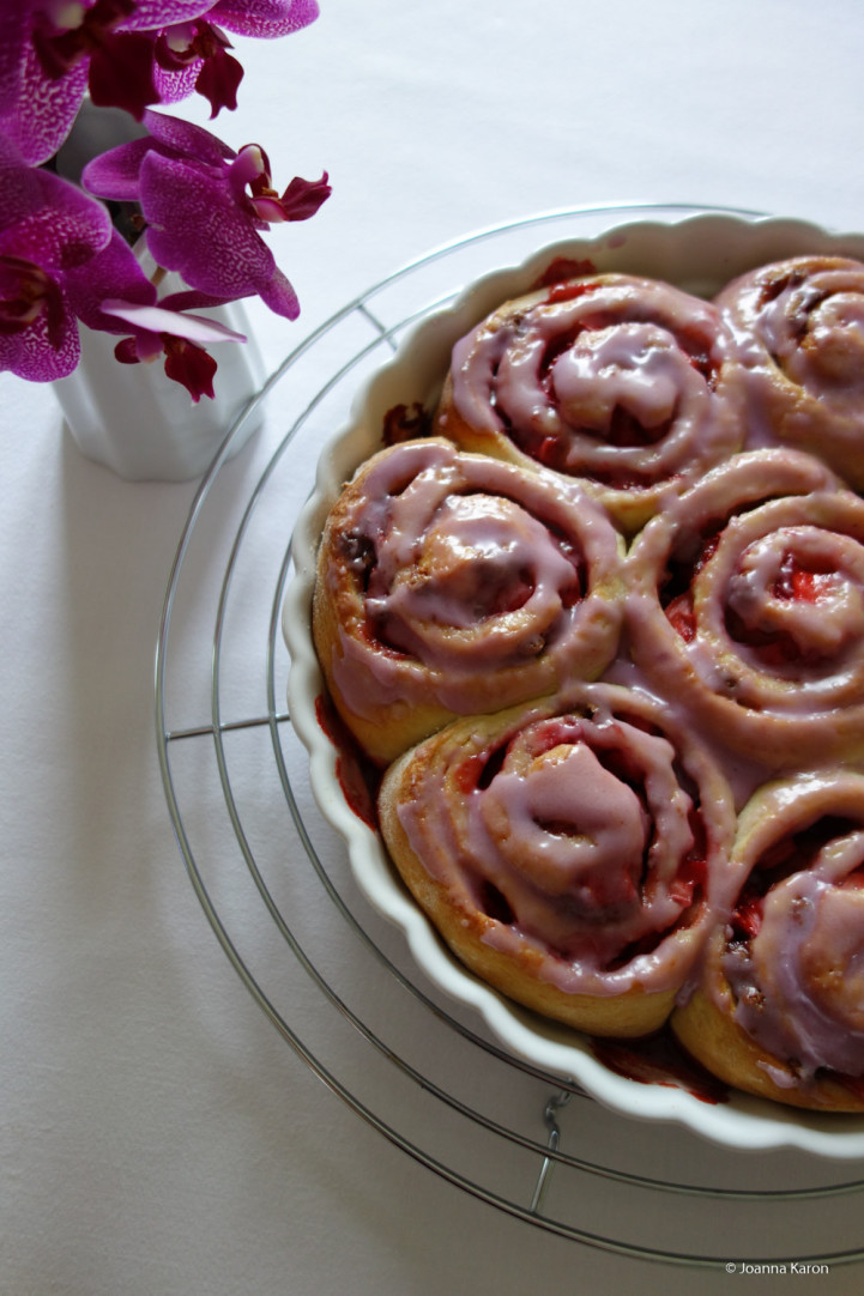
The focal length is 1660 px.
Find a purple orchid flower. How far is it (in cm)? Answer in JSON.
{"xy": [206, 207], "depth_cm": 42.2}
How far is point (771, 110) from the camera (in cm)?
65.8
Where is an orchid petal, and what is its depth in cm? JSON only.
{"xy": [201, 230], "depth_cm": 42.2}
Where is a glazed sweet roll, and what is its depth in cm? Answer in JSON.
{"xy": [568, 852], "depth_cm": 44.5}
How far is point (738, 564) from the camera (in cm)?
47.9
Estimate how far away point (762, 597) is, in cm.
47.0
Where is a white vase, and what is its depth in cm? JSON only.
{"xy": [159, 404], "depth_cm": 54.5}
